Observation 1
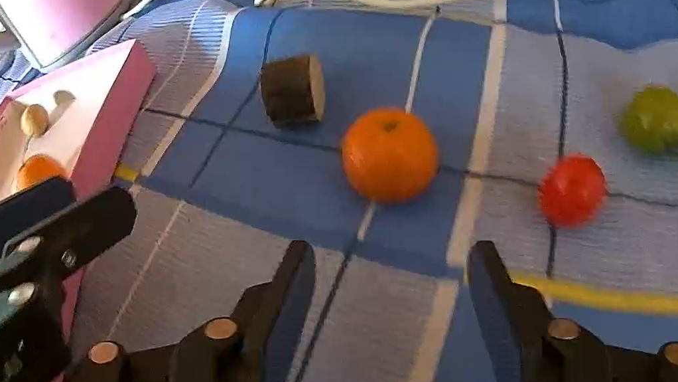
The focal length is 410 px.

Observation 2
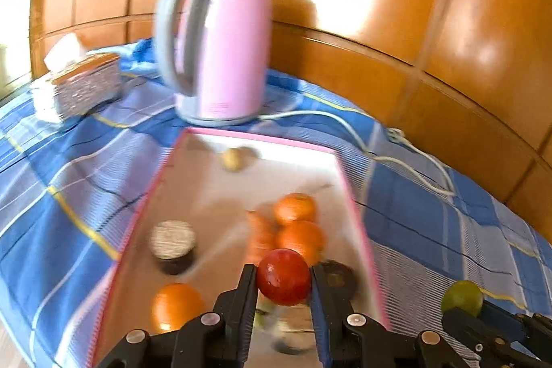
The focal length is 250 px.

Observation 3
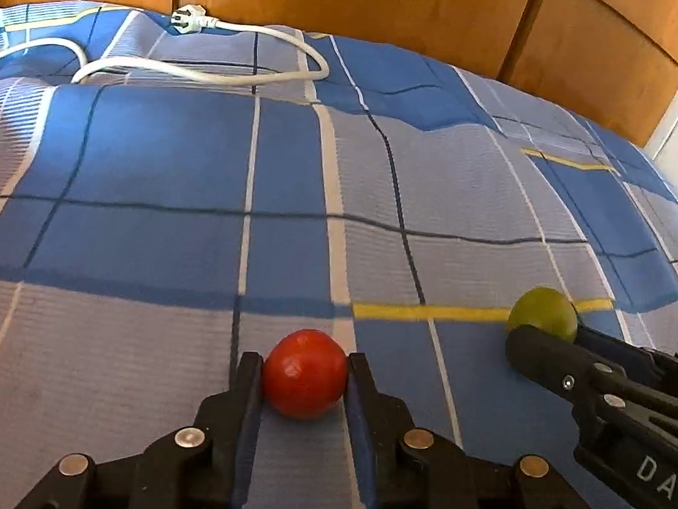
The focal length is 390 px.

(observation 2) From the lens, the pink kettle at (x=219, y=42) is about 25.4 cm away.
